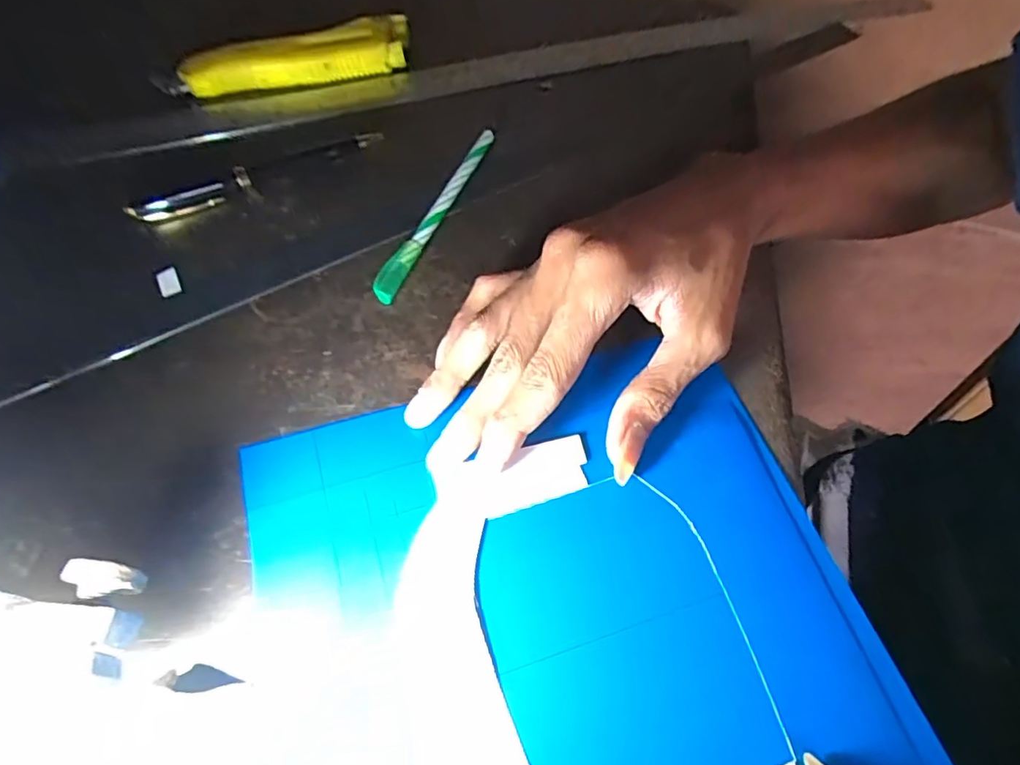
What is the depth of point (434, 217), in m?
0.29
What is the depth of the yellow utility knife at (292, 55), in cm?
35.0
